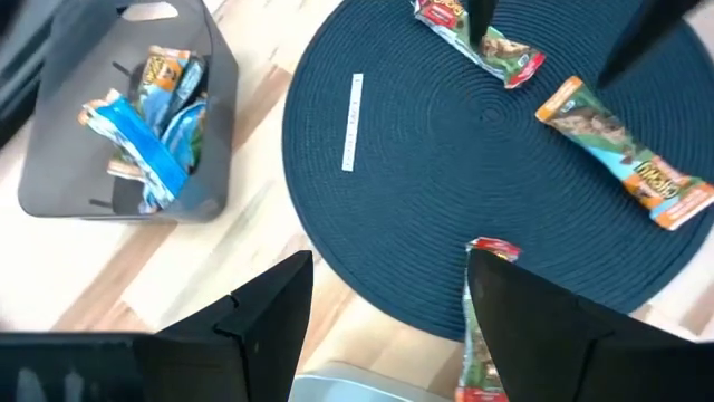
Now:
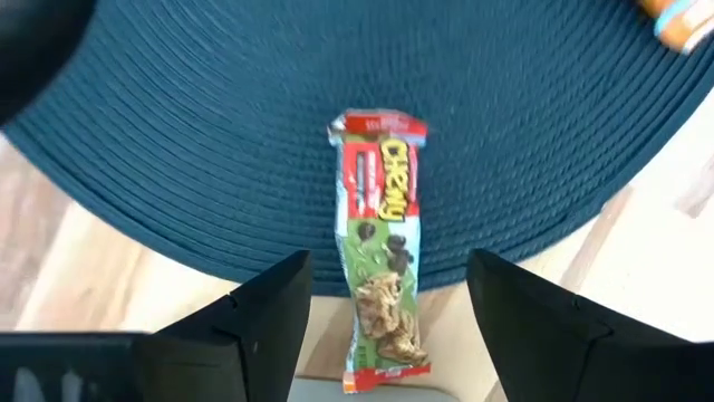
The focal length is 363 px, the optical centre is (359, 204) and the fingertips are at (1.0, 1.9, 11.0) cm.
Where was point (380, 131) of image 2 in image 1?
[494, 248]
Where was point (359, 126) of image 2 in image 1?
[483, 244]
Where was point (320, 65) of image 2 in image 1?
[461, 211]
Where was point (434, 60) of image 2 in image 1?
[523, 216]
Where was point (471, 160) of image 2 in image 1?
[543, 272]
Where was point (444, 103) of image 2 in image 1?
[528, 239]
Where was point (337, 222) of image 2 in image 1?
[466, 291]
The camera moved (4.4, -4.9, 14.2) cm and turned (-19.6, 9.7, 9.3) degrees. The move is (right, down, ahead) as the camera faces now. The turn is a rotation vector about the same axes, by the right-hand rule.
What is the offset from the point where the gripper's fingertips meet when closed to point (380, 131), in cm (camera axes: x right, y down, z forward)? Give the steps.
Match in image 1: (494, 248)
Lens distortion: small
With the camera's turn undone = (494, 248) rotated by (19.6, -9.7, -9.3) degrees = (425, 106)
Shift in x = 425 - 380 = 45 px
Pixels from centre = 425 - 359 = 66 px
Depth = (focal length * move right - pixels from centre * move ahead) / shift = (363 * 4.4 - 66 * 14.2) / 45 = (1597.2 - 937.2) / 45 = 660 / 45 = 14.7 cm
Right of the camera = (x - centre x) * depth / focal length = (380 - 359) * 14.7 / 363 = 0.9 cm
Down from the camera = (y - centre y) * depth / focal length = (131 - 204) * 14.7 / 363 = -3.0 cm
Offset = (right, down, depth) - fingertips = (0.9, -3.0, 14.7) - (1.0, 1.9, 11.0) = (-0.1, -4.9, 3.7) cm
If I closed now, would that point be between the fingertips? no
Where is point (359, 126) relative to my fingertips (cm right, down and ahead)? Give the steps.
Match in image 1: (483, 244)
Lens distortion: small
With the camera's turn undone = (483, 244) rotated by (19.6, -9.7, -9.3) degrees = (414, 104)
Shift in x = 414 - 359 = 55 px
Pixels from centre = 414 - 359 = 55 px
Depth = (focal length * move right - pixels from centre * move ahead) / shift = (363 * 4.4 - 55 * 14.2) / 55 = (1597.2 - 781) / 55 = 816.2 / 55 = 14.8 cm
Right of the camera = (x - centre x) * depth / focal length = (359 - 359) * 14.8 / 363 = 0.0 cm
Down from the camera = (y - centre y) * depth / focal length = (126 - 204) * 14.8 / 363 = -3.2 cm
Offset = (right, down, depth) - fingertips = (0.0, -3.2, 14.8) - (1.0, 1.9, 11.0) = (-1.0, -5.1, 3.8) cm
If I closed now, would that point be between the fingertips? no
